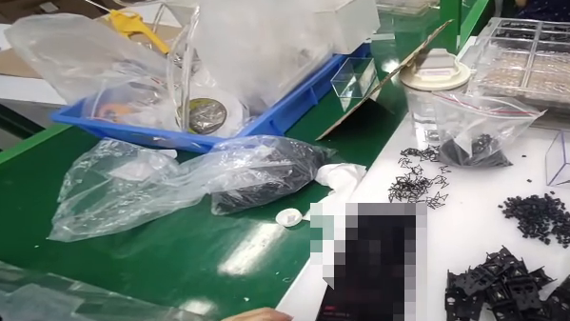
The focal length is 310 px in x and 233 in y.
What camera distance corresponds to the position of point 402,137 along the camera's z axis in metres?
0.464

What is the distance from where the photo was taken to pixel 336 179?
439 millimetres

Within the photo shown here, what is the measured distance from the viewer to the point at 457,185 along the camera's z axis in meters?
0.334

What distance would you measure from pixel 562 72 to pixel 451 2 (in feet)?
1.040

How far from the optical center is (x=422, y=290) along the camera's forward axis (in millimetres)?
269

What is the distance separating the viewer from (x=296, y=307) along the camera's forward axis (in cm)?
30.5

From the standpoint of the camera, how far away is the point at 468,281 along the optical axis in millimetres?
233

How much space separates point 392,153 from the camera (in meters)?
0.436

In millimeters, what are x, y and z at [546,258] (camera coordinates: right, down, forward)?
(244, 131, 228)

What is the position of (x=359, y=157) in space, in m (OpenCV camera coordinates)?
(0.122, -0.008, 0.545)

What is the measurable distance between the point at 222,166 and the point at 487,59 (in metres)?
0.468

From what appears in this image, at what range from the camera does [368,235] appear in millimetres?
340

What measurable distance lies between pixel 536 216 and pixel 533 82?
10.60 inches

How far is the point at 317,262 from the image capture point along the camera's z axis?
12.71 inches

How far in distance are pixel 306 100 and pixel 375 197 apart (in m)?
0.330

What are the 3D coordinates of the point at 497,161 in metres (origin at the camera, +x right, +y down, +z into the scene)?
(0.246, 0.000, 0.315)

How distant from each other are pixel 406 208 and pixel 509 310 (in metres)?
0.175
